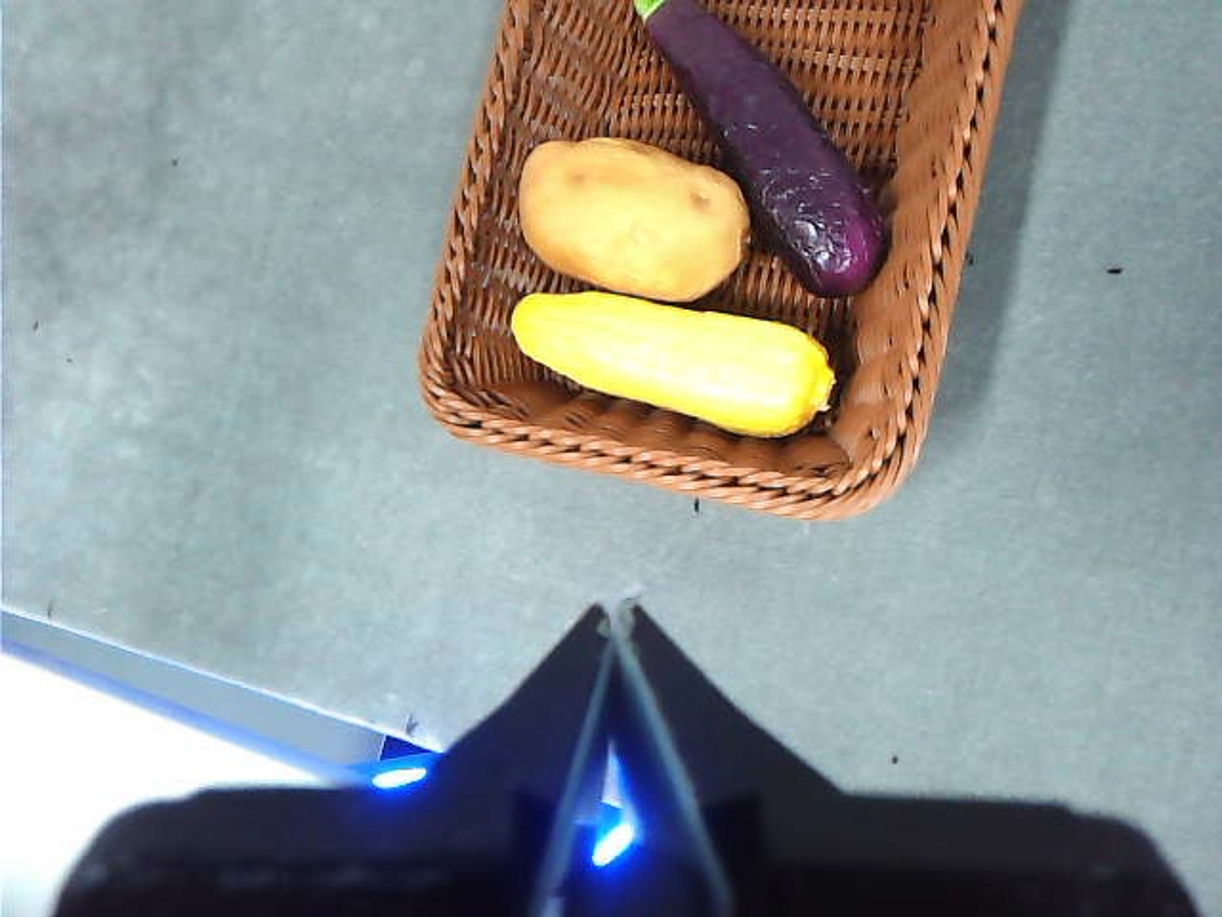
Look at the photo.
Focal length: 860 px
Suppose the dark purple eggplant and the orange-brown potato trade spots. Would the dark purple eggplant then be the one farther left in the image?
yes
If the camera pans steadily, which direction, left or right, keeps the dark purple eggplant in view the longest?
right
